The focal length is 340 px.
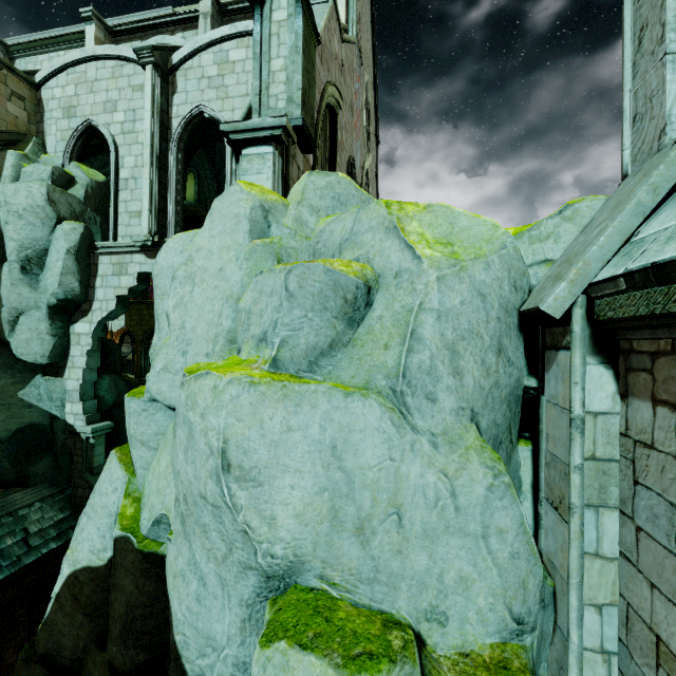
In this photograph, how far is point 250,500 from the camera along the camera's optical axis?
264 cm

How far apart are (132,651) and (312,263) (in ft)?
18.9

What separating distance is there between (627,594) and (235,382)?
3565 mm

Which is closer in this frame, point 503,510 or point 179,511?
point 503,510

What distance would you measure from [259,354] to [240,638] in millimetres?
2457

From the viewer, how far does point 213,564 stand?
295 cm

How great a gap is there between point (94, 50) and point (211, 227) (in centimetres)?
1326

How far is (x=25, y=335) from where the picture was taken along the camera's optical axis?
11492 millimetres

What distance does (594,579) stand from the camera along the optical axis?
2828mm

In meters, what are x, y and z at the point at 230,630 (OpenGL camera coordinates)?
(-0.91, -2.47, -2.86)

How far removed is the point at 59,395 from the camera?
477 inches

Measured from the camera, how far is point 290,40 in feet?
19.6

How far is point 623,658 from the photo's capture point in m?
2.72

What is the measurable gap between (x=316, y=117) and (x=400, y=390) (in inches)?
294

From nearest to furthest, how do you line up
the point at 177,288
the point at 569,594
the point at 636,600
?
the point at 636,600
the point at 569,594
the point at 177,288

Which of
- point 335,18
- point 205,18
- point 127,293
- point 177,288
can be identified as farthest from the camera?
point 205,18

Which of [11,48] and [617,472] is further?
[11,48]

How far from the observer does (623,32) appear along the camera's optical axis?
3.45m

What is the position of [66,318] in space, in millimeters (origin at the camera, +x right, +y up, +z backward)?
(-9757, 701, -12125)

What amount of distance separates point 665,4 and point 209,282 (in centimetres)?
560

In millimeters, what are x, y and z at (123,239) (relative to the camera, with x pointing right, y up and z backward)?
(-7736, 3554, -12164)

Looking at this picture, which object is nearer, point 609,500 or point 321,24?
point 609,500

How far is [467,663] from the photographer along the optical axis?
2.57 meters
